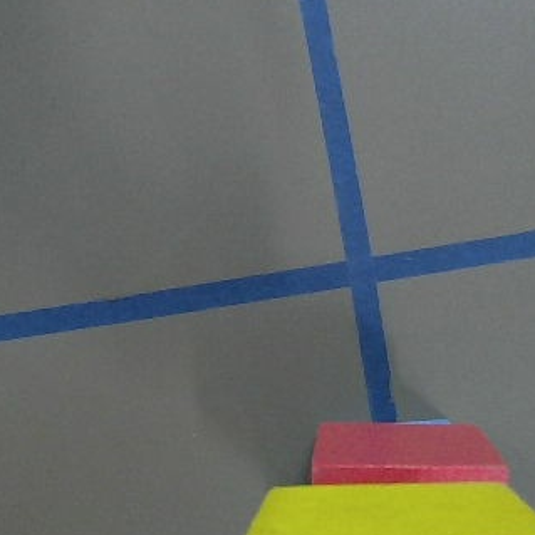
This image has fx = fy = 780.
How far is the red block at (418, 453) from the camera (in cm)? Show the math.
Physical span ≈ 5.2 cm
Opposite edges: (314, 453), (498, 453)
Span in pixels = 498 - 314 = 184 px
Depth = focal length · physical span / span in pixels = 780 · 5.2 / 184 = 22.0 cm
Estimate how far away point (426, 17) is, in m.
0.297
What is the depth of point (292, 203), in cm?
29.8
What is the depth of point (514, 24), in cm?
29.6
